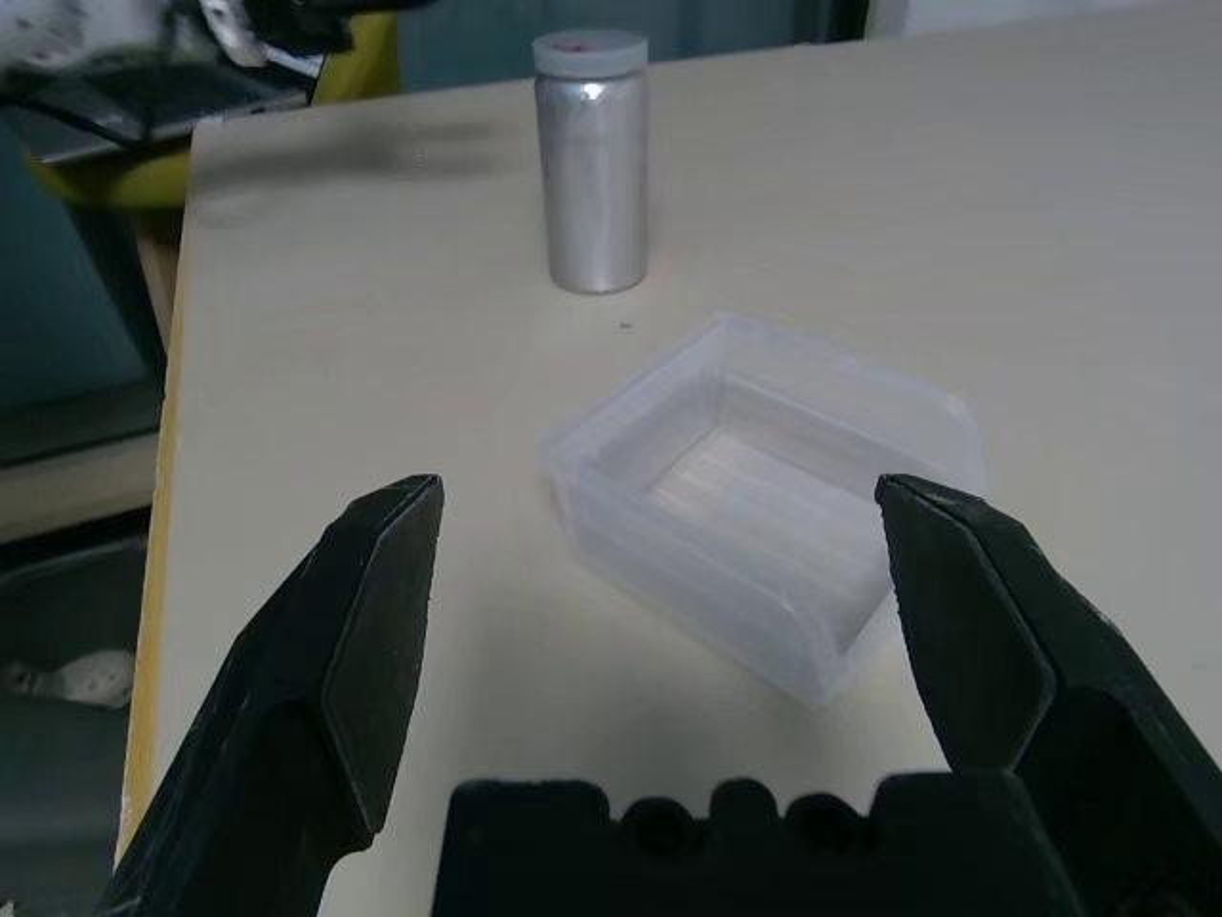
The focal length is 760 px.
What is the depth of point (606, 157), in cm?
35.3
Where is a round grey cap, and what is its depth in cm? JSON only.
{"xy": [583, 52], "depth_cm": 32.7}
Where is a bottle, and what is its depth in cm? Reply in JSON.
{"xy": [592, 96], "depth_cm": 33.6}
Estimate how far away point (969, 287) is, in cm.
37.5
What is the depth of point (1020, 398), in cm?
29.9
